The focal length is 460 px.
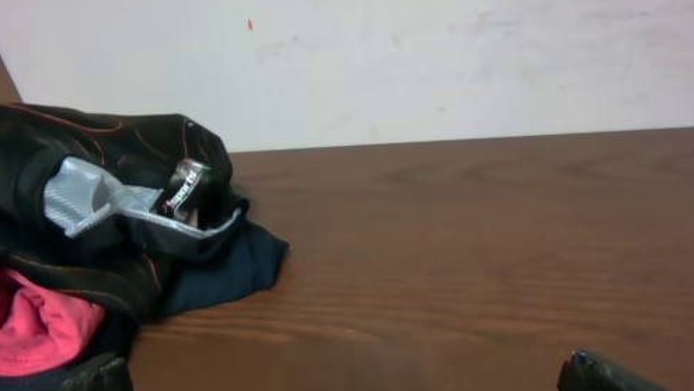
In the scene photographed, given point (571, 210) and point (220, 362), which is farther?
point (571, 210)

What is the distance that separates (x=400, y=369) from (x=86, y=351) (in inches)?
8.35

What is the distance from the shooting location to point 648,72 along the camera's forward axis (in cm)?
54.5

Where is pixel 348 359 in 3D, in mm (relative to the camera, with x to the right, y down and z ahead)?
(1, 113, 308)

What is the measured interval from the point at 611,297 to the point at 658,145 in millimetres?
301

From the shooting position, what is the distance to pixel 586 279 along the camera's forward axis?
0.352 metres

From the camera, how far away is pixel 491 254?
391mm

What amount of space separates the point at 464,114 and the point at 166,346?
0.444 meters

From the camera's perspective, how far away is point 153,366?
0.320 m

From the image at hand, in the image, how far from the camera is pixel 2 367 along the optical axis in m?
0.276

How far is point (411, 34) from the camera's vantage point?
1.820ft

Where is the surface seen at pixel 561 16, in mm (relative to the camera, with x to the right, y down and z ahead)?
(246, -205, 528)

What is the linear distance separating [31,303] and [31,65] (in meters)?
0.454

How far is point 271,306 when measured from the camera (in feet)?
1.189

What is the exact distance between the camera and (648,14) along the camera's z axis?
51.7 centimetres

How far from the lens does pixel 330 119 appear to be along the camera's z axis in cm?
61.7

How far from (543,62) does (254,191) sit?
1.247ft

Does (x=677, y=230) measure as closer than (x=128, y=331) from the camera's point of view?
No

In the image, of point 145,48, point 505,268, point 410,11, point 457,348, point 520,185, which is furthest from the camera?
point 145,48

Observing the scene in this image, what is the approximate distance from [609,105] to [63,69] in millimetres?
713

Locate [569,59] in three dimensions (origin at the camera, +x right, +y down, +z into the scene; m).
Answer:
(0.267, -0.162, 0.548)

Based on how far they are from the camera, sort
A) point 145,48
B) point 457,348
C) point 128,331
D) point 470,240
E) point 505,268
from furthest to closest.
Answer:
1. point 145,48
2. point 470,240
3. point 505,268
4. point 128,331
5. point 457,348

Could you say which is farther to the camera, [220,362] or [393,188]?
[393,188]
